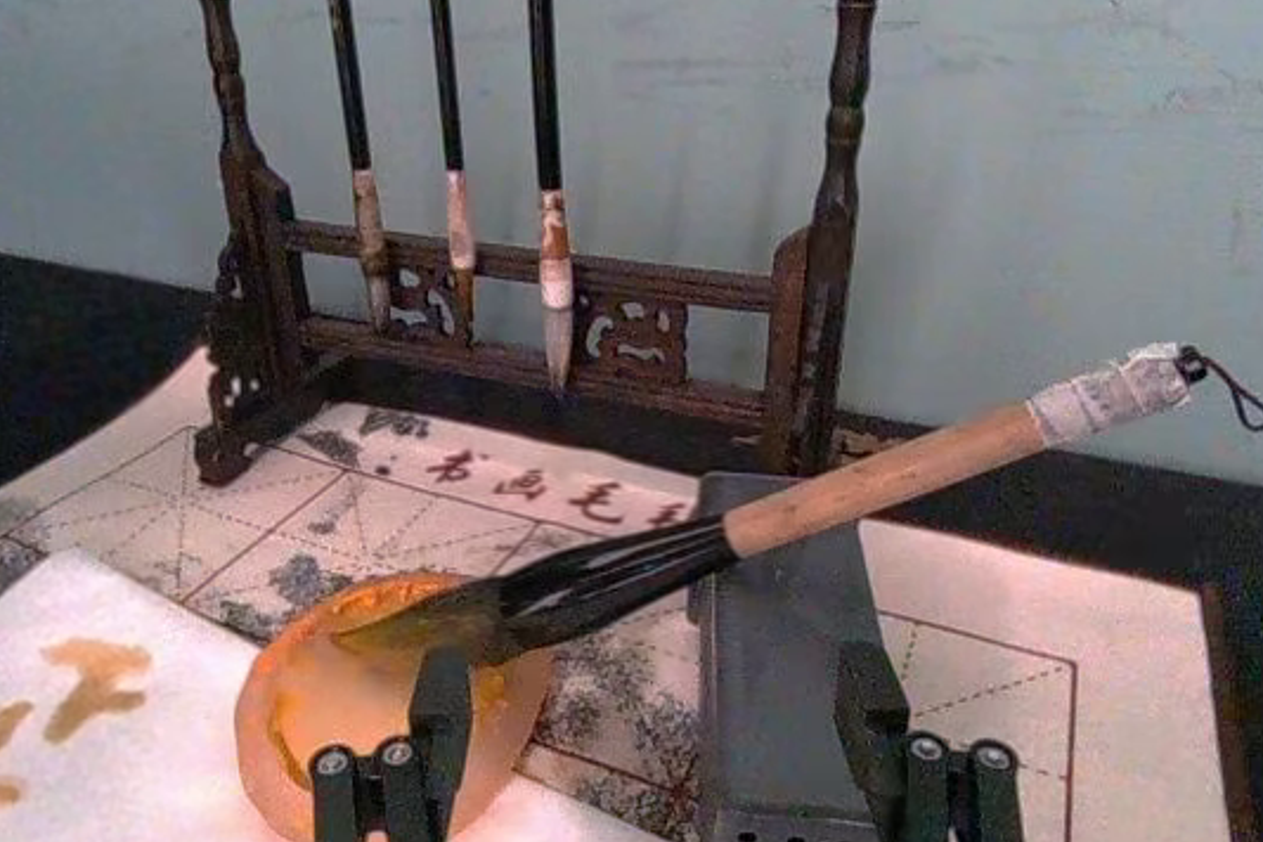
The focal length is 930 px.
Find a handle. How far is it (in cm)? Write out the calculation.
Pixel: (1145, 384)
Opposite edges: (724, 531), (1181, 369)
Apparent size = √((1181 - 724)² + (531 - 369)²) = 485 px
Real size ≈ 11.2 cm
Distance from the camera = focal length × real size / apparent size = 930 × 11.2 / 485 = 21.5 cm
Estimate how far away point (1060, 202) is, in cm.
38.4
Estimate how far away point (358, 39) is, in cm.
49.6
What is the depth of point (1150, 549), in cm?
35.5
